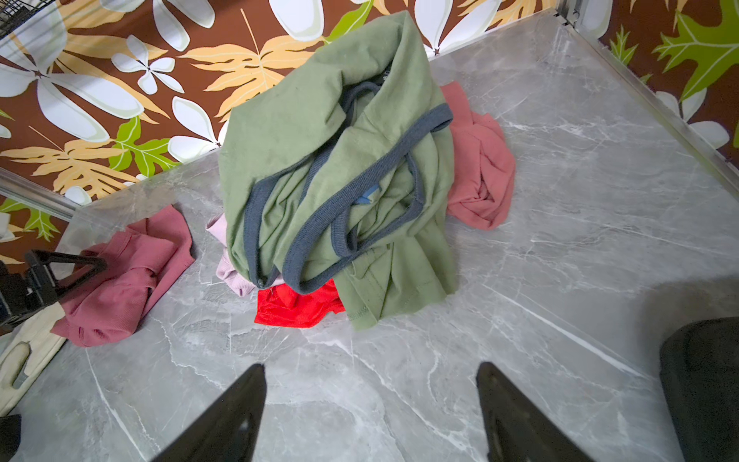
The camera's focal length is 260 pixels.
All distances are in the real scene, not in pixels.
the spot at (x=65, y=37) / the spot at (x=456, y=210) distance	0.646 m
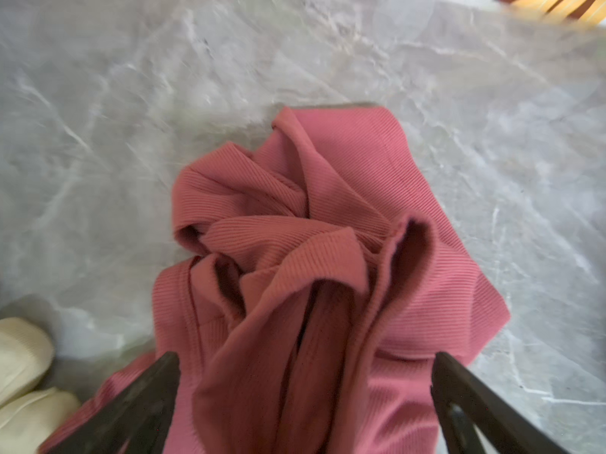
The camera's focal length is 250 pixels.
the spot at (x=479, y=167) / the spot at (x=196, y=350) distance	0.227 m
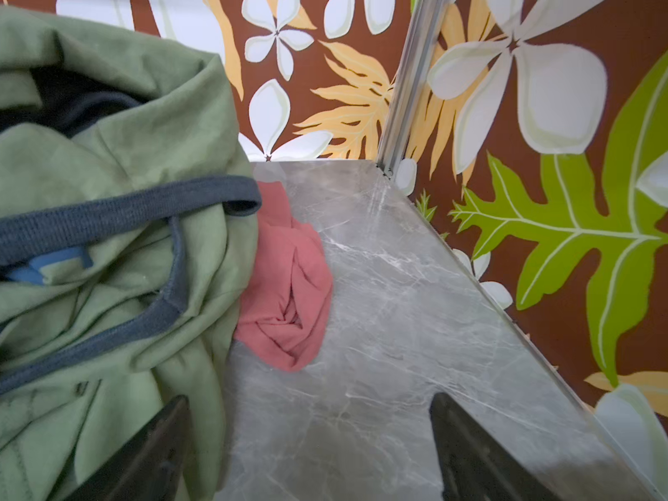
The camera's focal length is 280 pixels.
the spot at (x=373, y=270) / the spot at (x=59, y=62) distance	0.270 m
